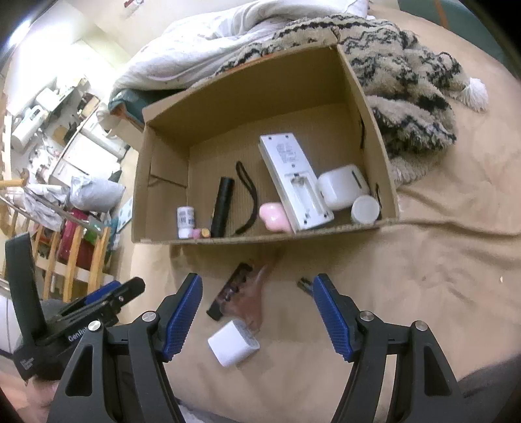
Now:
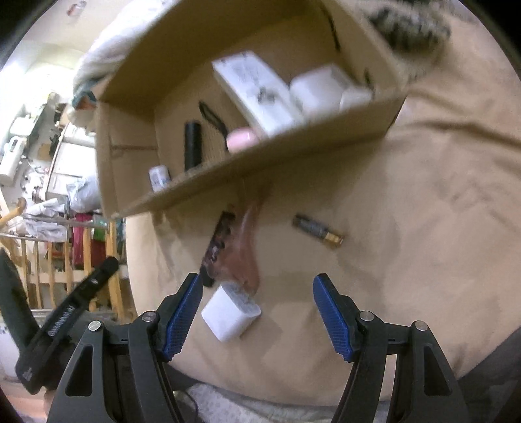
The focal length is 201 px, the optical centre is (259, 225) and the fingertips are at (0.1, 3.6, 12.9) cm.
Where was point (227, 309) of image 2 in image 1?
[233, 340]
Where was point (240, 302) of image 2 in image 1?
[245, 336]
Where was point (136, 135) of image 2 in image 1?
[171, 169]
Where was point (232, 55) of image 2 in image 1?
[278, 133]
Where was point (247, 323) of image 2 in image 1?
[248, 354]
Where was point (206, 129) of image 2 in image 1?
[238, 186]
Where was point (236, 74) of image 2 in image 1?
[278, 152]
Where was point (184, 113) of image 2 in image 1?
[219, 164]
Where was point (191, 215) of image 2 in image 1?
[210, 257]
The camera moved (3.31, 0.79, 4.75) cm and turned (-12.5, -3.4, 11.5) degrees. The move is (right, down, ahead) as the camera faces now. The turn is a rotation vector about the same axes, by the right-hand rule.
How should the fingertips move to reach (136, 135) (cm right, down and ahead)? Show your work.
Match in image 1: (171, 169)
Lens distortion: too large to triangulate
Estimated depth ≈ 22.6 cm
Right of the camera ≈ -17.6 cm
Down from the camera ≈ -12.9 cm
Offset = (right, down, depth) − fingertips = (-17.6, -12.9, 22.6) − (0.1, 3.6, 12.9) = (-17.7, -16.5, 9.7) cm
Between the fingers? no
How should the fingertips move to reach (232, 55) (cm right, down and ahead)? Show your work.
Match in image 1: (278, 133)
Lens distortion: too large to triangulate
Estimated depth ≈ 17.3 cm
Right of the camera ≈ -3.2 cm
Down from the camera ≈ -20.2 cm
Offset = (right, down, depth) − fingertips = (-3.2, -20.2, 17.3) − (0.1, 3.6, 12.9) = (-3.3, -23.8, 4.4) cm
Between the fingers? no
